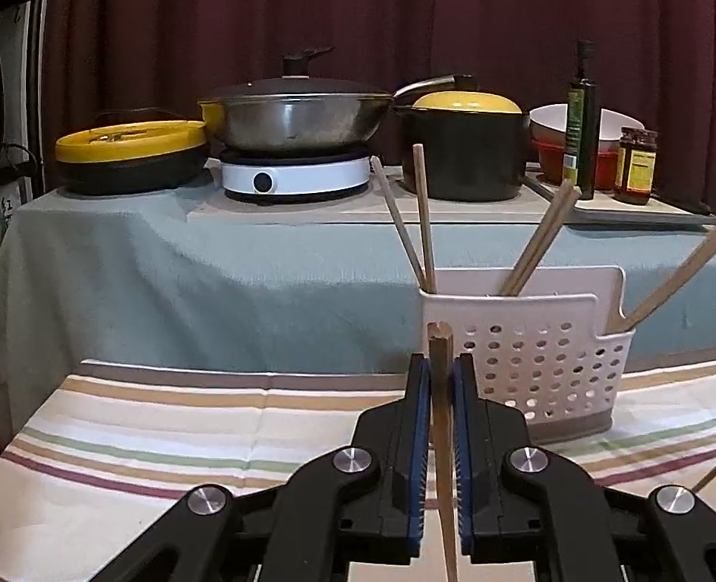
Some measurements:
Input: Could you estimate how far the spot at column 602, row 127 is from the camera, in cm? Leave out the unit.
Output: 83.8
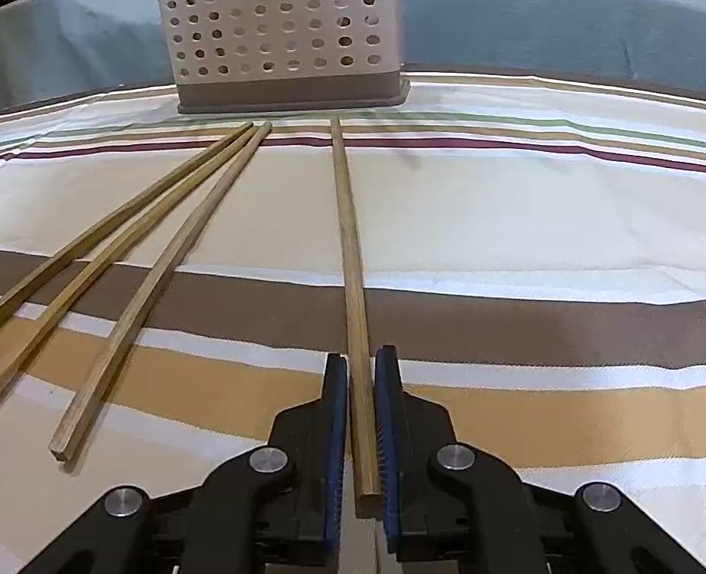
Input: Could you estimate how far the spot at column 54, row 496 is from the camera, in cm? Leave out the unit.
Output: 10.6
